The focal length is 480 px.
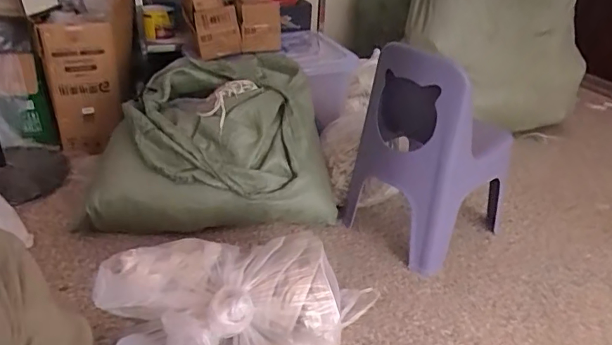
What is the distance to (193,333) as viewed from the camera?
2.636ft

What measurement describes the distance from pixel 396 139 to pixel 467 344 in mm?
598

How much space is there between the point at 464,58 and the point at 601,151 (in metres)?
0.699

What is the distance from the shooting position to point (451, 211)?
1.247 meters

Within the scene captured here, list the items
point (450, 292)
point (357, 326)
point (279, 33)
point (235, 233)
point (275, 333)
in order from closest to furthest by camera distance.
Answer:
point (275, 333) < point (357, 326) < point (450, 292) < point (235, 233) < point (279, 33)

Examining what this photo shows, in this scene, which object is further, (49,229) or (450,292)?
(49,229)

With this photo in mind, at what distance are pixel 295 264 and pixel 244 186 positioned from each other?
0.378 metres

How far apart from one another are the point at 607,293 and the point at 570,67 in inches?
37.43

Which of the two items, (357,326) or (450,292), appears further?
(450,292)

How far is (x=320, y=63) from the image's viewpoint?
154.7 centimetres

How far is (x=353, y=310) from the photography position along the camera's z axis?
3.702 feet

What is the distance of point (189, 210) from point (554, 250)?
1039mm

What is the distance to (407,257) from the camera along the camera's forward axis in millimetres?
1289

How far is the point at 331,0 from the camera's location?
185.0 cm

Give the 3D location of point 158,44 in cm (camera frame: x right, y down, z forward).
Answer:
(-59.5, -51.6, 192.4)

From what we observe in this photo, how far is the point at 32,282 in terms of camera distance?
81.6 cm

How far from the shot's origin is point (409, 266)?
1279mm

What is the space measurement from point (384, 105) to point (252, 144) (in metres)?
0.365

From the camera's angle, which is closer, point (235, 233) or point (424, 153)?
point (424, 153)

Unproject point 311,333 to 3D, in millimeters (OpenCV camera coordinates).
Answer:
(10, 301, 898)

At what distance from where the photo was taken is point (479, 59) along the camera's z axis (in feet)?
5.508

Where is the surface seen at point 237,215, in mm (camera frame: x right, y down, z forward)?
(-190, 121, 1335)

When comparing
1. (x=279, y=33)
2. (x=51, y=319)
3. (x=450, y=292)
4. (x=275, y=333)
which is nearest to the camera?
(x=51, y=319)
